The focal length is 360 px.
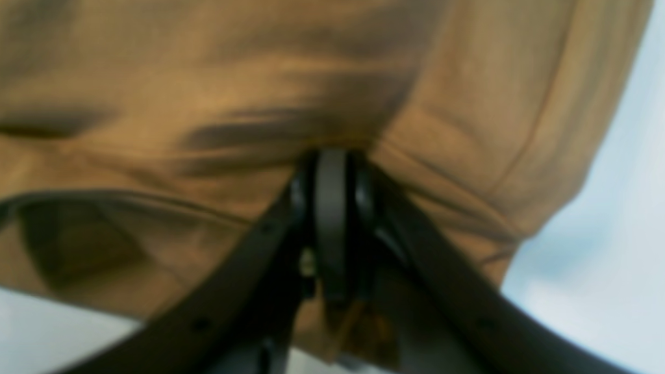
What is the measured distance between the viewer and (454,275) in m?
0.067

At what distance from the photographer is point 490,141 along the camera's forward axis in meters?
0.105

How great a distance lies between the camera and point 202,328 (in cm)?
5.7

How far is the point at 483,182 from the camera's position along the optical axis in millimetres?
106

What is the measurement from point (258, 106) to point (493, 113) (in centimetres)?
7.0

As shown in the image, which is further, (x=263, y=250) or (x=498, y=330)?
(x=263, y=250)

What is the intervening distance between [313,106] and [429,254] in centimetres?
6.0

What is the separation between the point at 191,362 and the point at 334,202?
0.051 meters

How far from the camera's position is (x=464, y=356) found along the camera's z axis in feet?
0.183

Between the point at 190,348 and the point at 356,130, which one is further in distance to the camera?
the point at 356,130

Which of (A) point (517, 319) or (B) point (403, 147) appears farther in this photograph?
(B) point (403, 147)

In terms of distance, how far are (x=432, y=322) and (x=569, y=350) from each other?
2.2 cm

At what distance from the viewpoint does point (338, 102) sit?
0.110 metres

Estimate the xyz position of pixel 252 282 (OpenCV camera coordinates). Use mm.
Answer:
(-15, 18, 66)

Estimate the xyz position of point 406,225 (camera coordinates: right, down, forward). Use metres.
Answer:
(0.017, 0.009, 0.082)

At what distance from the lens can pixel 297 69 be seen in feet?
0.357

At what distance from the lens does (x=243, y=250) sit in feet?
0.250
